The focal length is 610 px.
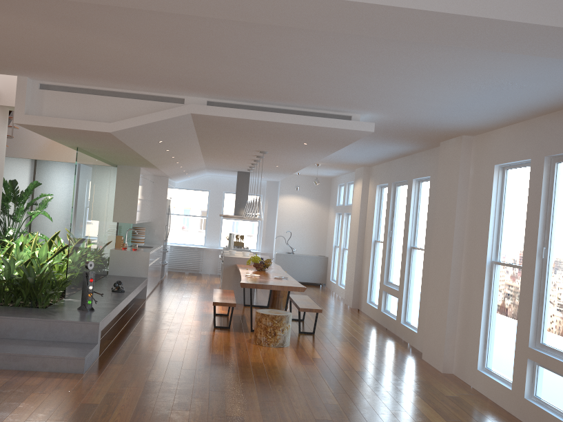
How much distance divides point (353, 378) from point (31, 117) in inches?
160

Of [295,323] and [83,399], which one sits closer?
[83,399]

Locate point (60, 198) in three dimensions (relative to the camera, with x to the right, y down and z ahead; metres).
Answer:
(-4.00, -0.22, 11.06)

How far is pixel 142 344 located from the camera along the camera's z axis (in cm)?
707

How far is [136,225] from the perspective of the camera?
1300 cm

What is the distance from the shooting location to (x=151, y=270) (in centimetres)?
1104

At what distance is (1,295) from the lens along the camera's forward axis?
6.77 m

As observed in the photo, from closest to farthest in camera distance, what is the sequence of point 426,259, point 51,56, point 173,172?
1. point 51,56
2. point 426,259
3. point 173,172

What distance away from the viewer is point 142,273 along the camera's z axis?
10559 millimetres

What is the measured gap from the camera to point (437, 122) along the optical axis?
6.26m

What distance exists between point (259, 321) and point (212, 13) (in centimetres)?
501

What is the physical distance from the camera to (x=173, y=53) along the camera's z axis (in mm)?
4382

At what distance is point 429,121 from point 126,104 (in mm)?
3023

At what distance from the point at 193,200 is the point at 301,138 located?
30.3ft

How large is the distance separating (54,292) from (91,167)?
233 centimetres

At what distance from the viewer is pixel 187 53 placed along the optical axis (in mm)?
4348

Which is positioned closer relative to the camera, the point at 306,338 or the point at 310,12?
the point at 310,12

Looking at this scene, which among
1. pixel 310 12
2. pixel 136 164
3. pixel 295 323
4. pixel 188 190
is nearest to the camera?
pixel 310 12

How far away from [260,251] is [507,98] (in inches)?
448

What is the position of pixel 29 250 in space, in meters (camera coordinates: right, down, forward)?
(-3.27, 0.51, 7.96)

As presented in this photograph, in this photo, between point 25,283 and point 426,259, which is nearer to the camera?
point 25,283

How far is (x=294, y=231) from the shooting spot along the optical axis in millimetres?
15426

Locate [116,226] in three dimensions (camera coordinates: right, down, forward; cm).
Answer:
(-297, 27, 1098)
